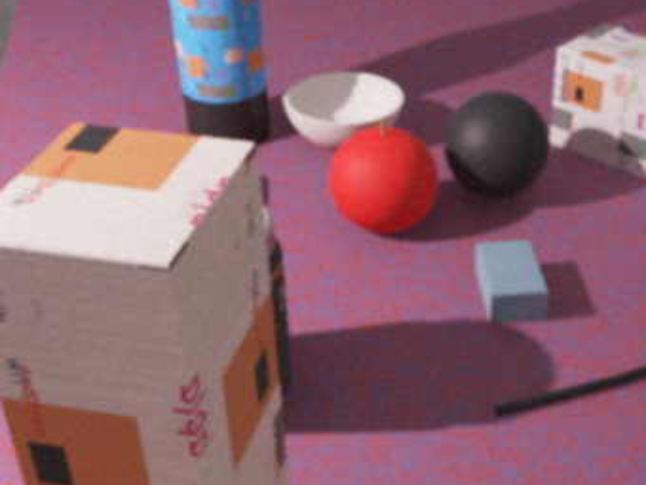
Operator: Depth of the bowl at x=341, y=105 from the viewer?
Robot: 83.4 cm
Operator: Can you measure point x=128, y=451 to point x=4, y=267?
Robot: 7.4 cm
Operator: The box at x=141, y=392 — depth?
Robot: 34.6 cm
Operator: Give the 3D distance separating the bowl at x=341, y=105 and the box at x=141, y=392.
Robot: 51.6 cm
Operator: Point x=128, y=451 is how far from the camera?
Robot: 36.3 cm
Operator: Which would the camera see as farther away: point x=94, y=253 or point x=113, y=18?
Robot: point x=113, y=18
